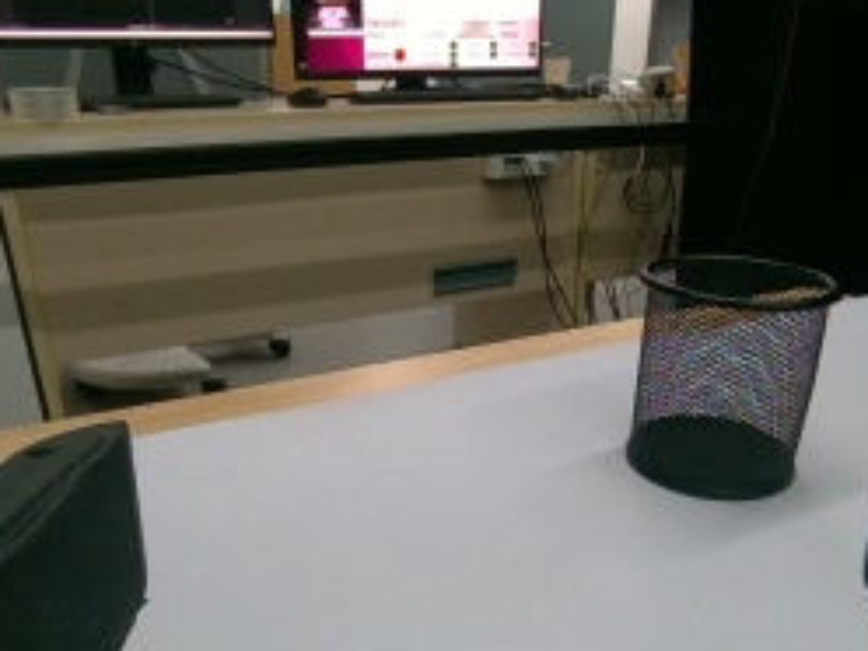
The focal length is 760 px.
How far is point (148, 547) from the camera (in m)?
0.327
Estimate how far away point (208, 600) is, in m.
0.294
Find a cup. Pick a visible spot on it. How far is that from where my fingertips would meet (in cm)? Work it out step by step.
Where the fingertips would meet: pixel (486, 452), depth ≈ 11.4 cm
Cup: pixel (736, 306), depth ≈ 32.0 cm
Forward = object depth - fingertip depth = 32.0 - 11.4 = 20.6 cm
Right of the fingertips ≈ 12.3 cm
Down from the fingertips ≈ -4.8 cm
Distance = √(forward² + right² + down²) = √(20.6² + 12.3² + (-4.8)²) = 24.5 cm
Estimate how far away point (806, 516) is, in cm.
34.6
